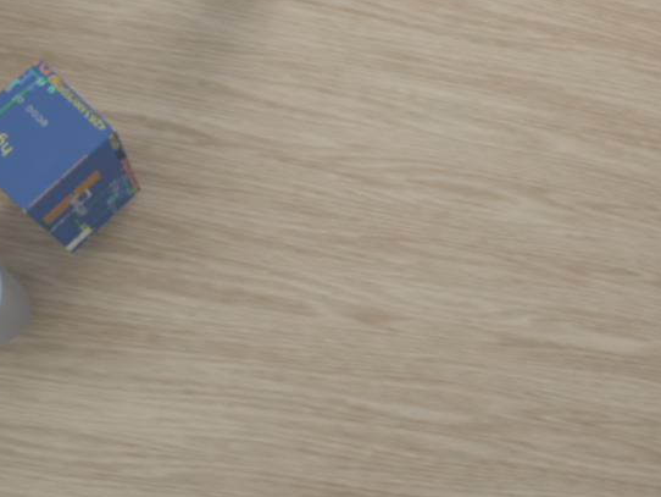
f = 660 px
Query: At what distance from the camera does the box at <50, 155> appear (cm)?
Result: 39.5 centimetres
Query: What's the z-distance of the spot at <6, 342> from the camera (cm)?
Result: 49.4 centimetres
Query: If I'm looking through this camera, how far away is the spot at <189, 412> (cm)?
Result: 50.6 centimetres
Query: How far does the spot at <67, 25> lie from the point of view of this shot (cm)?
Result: 54.8 centimetres
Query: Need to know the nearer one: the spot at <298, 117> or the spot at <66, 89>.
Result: the spot at <66, 89>
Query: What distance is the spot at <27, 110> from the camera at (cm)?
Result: 39.8 centimetres
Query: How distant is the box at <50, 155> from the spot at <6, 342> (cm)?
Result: 17.7 centimetres
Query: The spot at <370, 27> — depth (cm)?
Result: 59.4 centimetres
